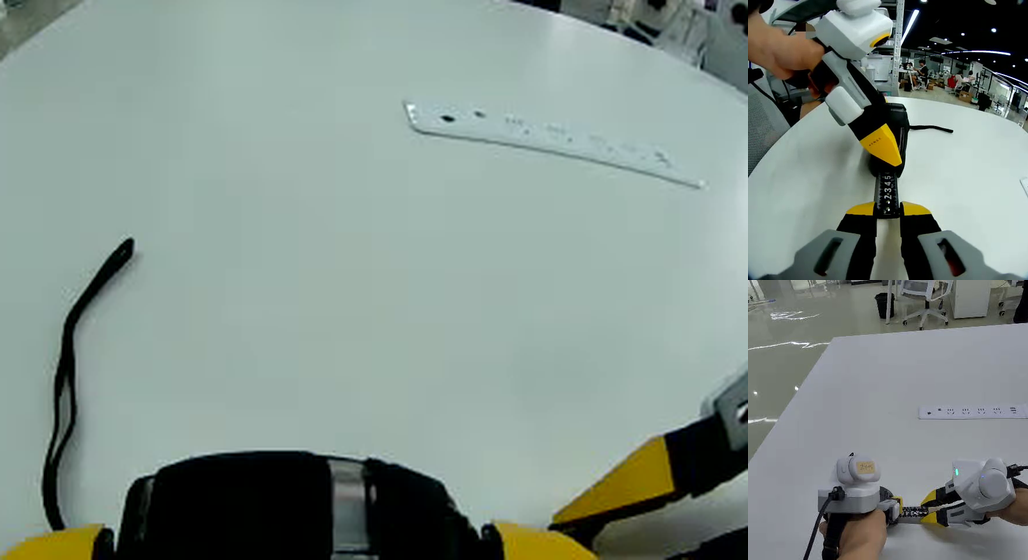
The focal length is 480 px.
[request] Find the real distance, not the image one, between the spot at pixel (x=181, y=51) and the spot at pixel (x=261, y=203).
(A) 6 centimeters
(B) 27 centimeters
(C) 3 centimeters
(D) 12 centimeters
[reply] B
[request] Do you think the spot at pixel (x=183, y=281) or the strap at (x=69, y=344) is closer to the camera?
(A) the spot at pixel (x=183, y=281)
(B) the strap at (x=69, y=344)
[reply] B
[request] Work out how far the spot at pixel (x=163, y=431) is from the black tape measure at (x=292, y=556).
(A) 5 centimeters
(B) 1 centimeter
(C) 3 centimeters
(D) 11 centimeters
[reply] D
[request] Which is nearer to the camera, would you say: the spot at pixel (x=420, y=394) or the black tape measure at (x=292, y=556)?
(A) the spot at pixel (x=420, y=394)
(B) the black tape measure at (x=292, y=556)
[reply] B
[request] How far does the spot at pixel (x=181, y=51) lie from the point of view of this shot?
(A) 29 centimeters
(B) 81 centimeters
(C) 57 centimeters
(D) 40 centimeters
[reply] D
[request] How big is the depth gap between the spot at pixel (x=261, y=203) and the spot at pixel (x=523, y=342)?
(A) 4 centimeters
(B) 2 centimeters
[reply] A
